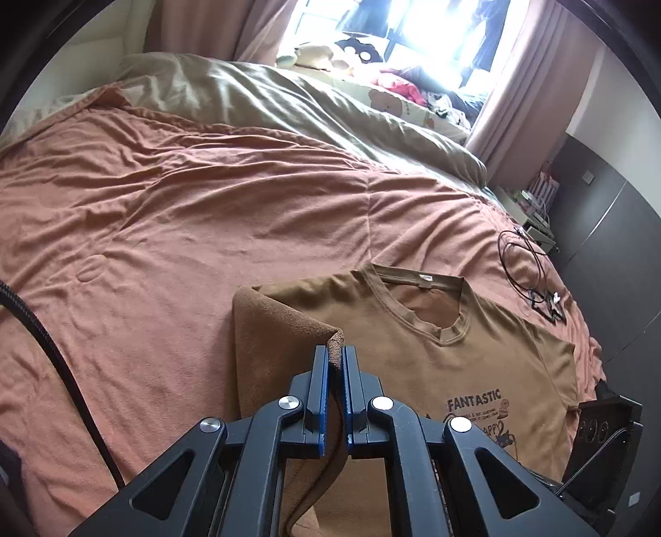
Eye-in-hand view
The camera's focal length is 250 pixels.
Measure how far the brown t-shirt at (475, 364) and the orange bedspread at (186, 215) are from each other. (Unit: meters) Just the number. 0.470
Report the point-to-point distance between the spot at pixel (114, 247) and the spot at pixel (278, 198). (Unit: meters) Just the number. 0.266
Could you work out the distance between the spot at pixel (240, 159) and the spot at pixel (176, 402), in meters? Just the number. 0.406
The spot at pixel (157, 186) to the spot at pixel (186, 283), how far, in meters? Just the number. 0.198
Is the brown t-shirt at (475, 364) more distant from the camera than 0.4 m? Write 1 for yes and 0 for no. 0
Give me the depth of the orange bedspread at (186, 215). (Unit: meters) Just the number. 0.321
